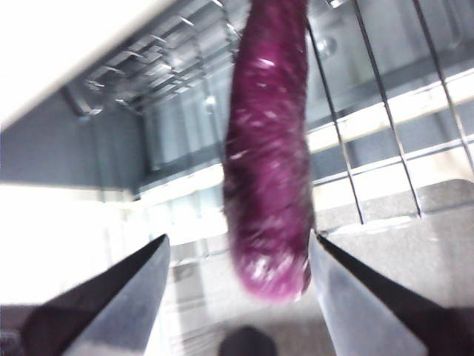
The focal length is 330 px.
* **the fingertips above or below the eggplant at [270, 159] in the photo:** below
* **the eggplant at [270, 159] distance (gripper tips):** 37 millimetres
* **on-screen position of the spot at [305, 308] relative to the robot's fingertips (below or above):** below
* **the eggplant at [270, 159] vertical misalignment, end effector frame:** up by 33 millimetres
